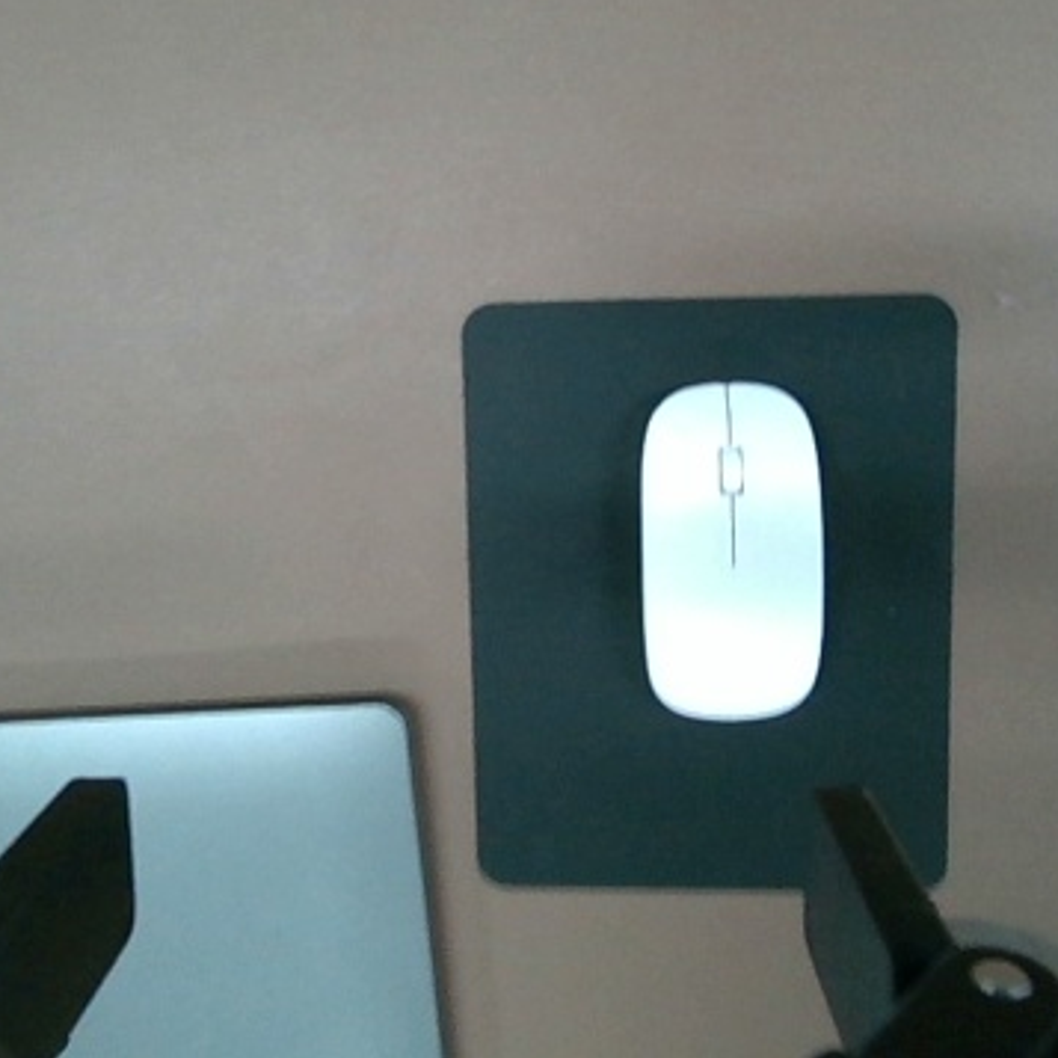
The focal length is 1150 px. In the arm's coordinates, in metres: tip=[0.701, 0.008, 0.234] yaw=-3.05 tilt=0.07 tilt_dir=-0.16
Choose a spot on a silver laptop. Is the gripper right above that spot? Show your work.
Silver laptop: at (271, 982)
Going straight down, the gripper lands at: (557, 541)
Error right in the image ~ -0.106 m
Error up in the image ~ -0.161 m
Image right, in the arm's axes = (cos(yaw), sin(yaw)) = (cos(-3.05), sin(-3.05)) = (-0.996, -0.091)
Image up, in the arm's axes = (-sin(yaw), cos(yaw)) = (0.091, -0.996)
Move = error right * image right + error up * image up = -0.106 * (-0.996, -0.091) + (-0.161) * (0.091, -0.996) = (0.091, 0.170) m
Goal = tip + move = (0.701, 0.008) + (0.091, 0.170) = (0.792, 0.178) m
Length of the move = sqrt(0.091**2 + 0.170**2) = 0.193 m
Lined up (within 0.02 m)? 0.193 >= 0.02, so no
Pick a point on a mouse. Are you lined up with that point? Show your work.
Mouse: at (730, 457)
Going straight down, the gripper lands at: (557, 541)
Error right in the image ~ 0.058 m
Error up in the image ~ 0.031 m
Image right, in the arm's axes = (cos(yaw), sin(yaw)) = (cos(-3.05), sin(-3.05)) = (-0.996, -0.091)
Image up, in the arm's axes = (-sin(yaw), cos(yaw)) = (0.091, -0.996)
Move = error right * image right + error up * image up = 0.058 * (-0.996, -0.091) + 0.031 * (0.091, -0.996) = (-0.055, -0.036) m
Goal = tip + move = (0.701, 0.008) + (-0.055, -0.036) = (0.646, -0.028) m
Length of the move = sqrt((-0.055)**2 + (-0.036)**2) = 0.066 m
Lined up (within 0.02 m)? 0.066 >= 0.02, so no
